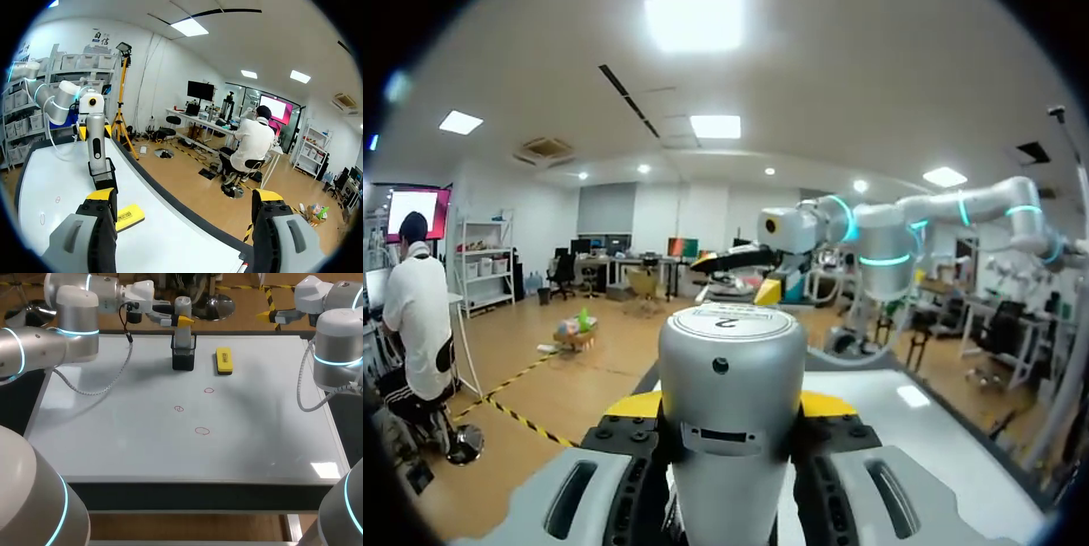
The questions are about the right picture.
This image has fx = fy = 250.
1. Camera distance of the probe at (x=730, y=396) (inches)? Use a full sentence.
Measured from the camera, the probe at (x=730, y=396) is 2.6 in away.
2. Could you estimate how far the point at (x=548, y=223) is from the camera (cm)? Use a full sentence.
The camera sees the point at (x=548, y=223) at a depth of 437.6 cm.
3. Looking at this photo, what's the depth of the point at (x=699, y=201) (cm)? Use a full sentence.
Along the camera's viewing axis, the point at (x=699, y=201) is 486.5 cm out.
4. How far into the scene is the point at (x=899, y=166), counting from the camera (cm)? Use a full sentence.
From where the picture was taken, the point at (x=899, y=166) is about 297.9 cm away.
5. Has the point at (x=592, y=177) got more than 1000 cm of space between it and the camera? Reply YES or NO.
NO
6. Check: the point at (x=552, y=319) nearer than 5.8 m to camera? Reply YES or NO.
YES
